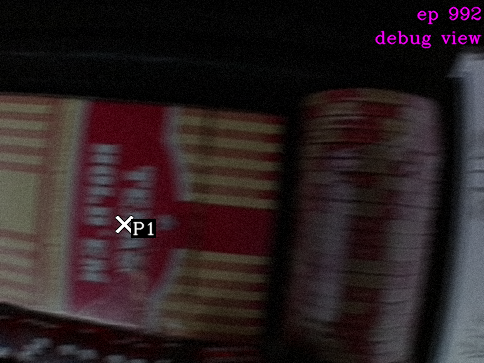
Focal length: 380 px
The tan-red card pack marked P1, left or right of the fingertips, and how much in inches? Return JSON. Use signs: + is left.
{"left_in": 1.1}
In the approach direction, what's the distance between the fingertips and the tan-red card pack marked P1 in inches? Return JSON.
{"value_in": 0.9}
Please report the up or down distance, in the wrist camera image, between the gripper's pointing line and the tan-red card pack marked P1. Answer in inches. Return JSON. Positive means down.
{"down_in": -1.2}
